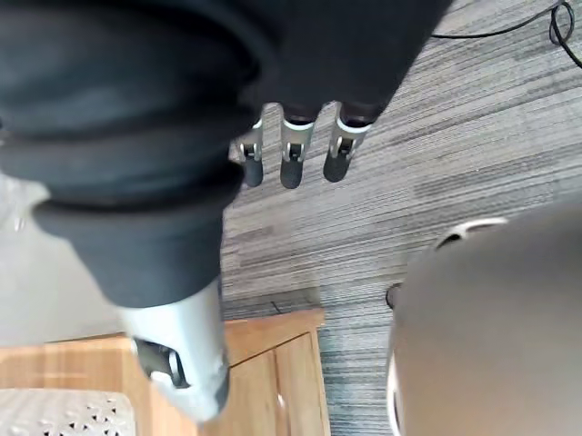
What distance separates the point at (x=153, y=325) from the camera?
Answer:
about 6.2 centimetres
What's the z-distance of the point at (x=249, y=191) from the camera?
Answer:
about 78.9 centimetres
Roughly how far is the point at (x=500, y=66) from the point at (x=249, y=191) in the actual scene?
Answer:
about 63.2 centimetres
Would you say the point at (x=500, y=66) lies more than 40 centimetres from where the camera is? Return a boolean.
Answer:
true
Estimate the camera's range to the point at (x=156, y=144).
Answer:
about 4.2 centimetres
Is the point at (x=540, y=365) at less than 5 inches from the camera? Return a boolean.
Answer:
true
